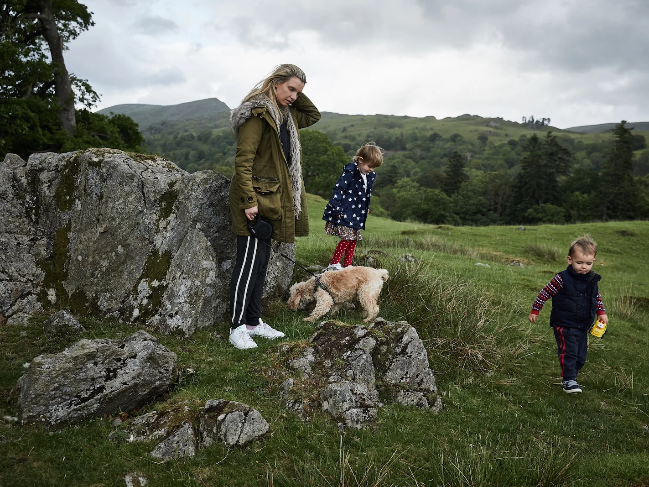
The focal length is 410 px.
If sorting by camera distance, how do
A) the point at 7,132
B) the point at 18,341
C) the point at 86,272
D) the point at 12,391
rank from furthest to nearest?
the point at 7,132 > the point at 86,272 > the point at 18,341 > the point at 12,391

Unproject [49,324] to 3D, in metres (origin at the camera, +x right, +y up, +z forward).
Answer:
(-3.63, -1.07, 5.58)

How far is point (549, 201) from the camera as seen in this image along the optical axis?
72776mm

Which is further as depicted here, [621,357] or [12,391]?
[621,357]

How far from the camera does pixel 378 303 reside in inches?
301

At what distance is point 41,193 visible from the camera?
6856 mm

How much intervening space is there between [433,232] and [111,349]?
826 inches

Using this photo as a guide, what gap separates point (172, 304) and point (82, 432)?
90.4 inches

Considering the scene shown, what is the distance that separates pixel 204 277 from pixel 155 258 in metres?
0.86

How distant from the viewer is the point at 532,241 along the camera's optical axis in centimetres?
2290

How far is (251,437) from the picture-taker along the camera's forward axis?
3888 millimetres

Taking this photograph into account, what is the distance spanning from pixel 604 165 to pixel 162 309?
83612 mm

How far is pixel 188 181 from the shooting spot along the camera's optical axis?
658cm

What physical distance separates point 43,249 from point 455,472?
661cm

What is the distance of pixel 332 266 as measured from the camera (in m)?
8.12

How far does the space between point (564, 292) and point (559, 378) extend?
1.43m

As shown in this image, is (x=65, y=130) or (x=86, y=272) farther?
(x=65, y=130)

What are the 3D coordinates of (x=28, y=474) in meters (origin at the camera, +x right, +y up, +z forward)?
(-2.30, -1.81, 3.30)

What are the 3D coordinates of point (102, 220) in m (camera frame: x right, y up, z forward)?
(-3.38, 0.35, 6.42)

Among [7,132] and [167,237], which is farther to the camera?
[7,132]

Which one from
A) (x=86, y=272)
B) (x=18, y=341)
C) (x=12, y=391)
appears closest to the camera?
(x=12, y=391)

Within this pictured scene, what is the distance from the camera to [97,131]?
24814mm

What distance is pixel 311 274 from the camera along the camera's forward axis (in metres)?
7.69
